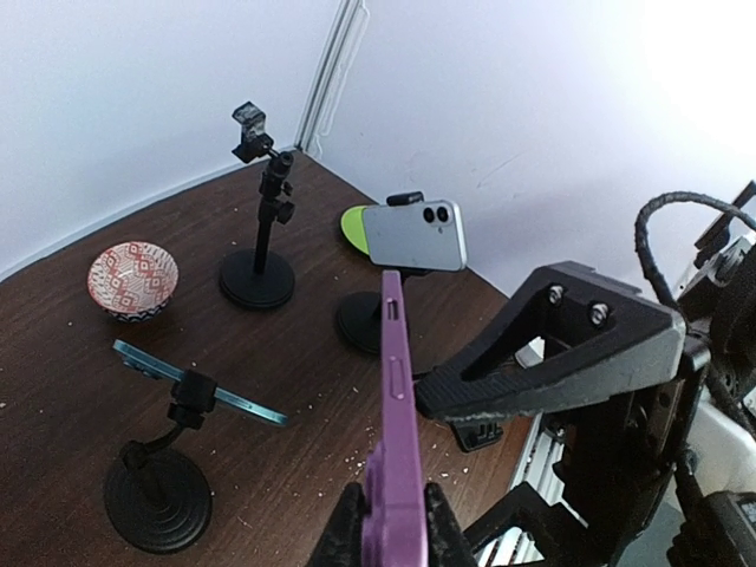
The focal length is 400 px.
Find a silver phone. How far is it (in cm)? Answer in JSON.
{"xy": [418, 235], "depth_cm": 40.4}
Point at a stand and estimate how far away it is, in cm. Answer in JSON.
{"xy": [158, 499], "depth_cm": 29.1}
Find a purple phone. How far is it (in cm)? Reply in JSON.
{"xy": [395, 538], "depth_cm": 5.9}
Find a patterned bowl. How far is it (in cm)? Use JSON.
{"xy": [132, 278], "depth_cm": 45.6}
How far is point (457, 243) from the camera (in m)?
0.370
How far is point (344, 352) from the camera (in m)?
0.537
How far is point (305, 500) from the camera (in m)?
0.384
